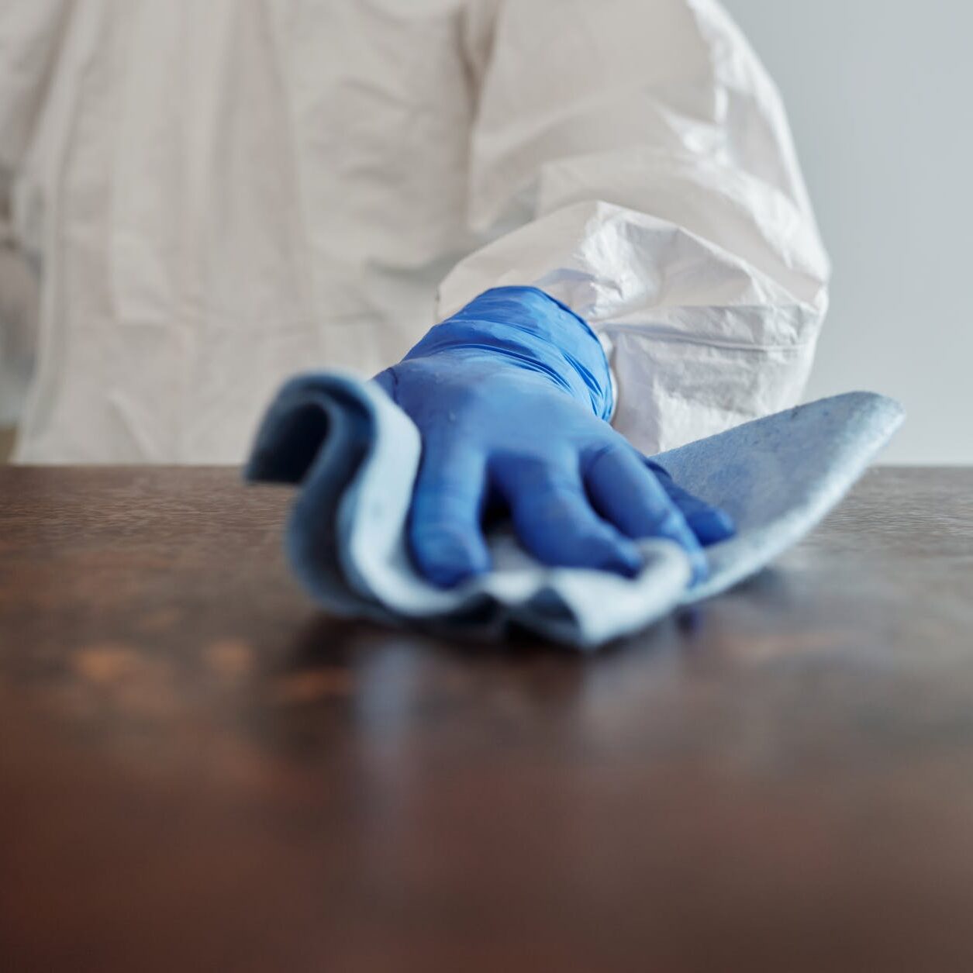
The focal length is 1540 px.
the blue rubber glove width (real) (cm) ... 11
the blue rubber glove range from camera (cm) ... 60
